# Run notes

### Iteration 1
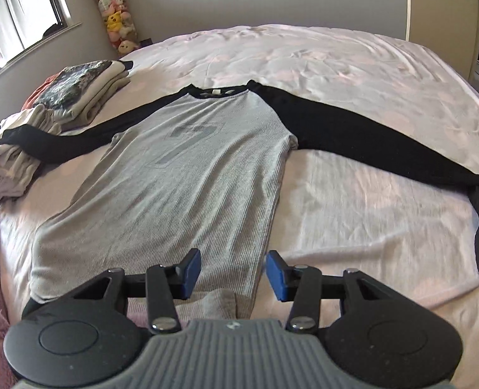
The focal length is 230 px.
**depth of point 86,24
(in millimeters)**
Approx. 1369 mm.

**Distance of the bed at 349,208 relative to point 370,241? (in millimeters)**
Approx. 52 mm.


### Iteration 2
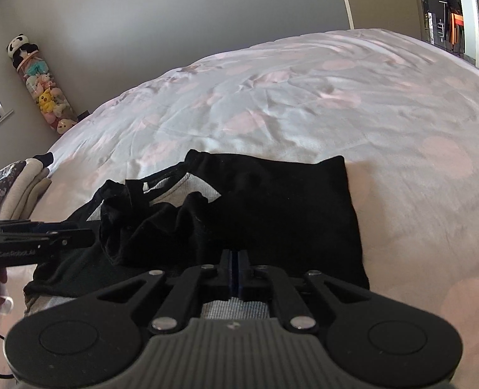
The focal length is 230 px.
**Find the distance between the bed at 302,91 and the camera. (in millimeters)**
Approx. 370 mm.

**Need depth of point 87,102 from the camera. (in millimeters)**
Approx. 1664 mm.

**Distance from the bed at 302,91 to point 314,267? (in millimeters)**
Approx. 315 mm.

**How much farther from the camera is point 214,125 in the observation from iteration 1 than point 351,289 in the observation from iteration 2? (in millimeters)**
346 mm.

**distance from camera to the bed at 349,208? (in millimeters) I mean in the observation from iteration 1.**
Approx. 270 mm.

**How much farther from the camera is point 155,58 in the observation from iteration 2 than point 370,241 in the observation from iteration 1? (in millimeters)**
1245 mm.

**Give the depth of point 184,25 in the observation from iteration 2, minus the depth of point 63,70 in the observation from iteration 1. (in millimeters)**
705 mm.

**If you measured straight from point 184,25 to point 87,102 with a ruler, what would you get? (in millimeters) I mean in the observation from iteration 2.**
Approx. 1085 mm.

